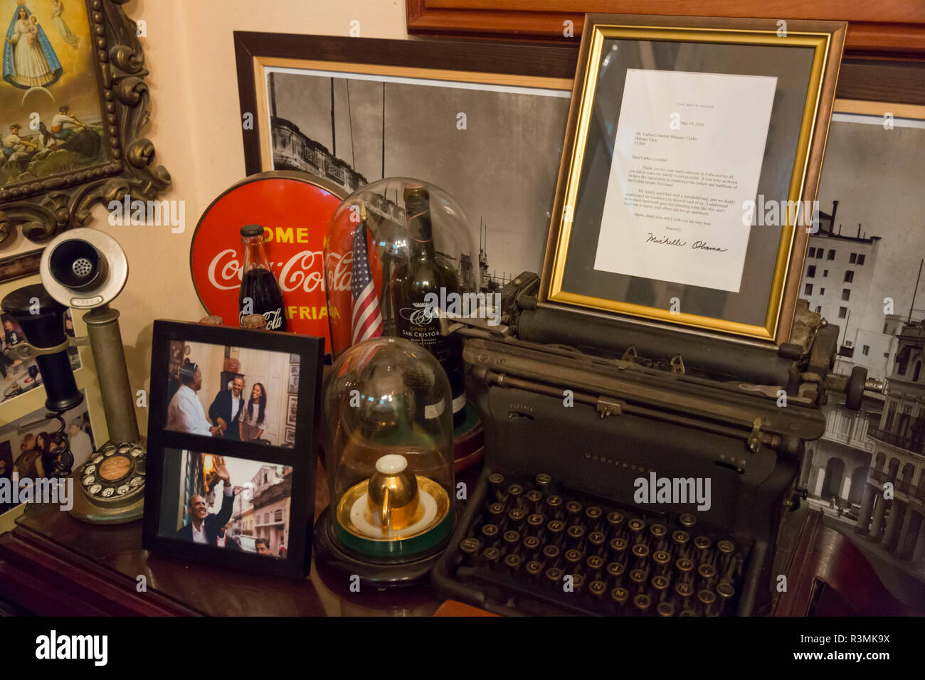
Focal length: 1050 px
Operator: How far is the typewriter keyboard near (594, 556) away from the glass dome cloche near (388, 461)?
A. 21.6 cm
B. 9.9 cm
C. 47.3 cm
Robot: A. 21.6 cm
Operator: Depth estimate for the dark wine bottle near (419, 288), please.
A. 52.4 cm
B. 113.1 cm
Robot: B. 113.1 cm
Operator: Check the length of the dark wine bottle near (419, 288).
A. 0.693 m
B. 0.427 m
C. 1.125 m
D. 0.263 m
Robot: D. 0.263 m
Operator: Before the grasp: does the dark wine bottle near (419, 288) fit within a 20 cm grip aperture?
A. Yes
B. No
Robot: A. Yes
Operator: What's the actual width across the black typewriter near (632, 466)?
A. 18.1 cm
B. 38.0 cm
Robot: B. 38.0 cm
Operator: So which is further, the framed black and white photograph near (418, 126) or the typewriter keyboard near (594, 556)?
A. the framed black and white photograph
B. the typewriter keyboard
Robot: A. the framed black and white photograph
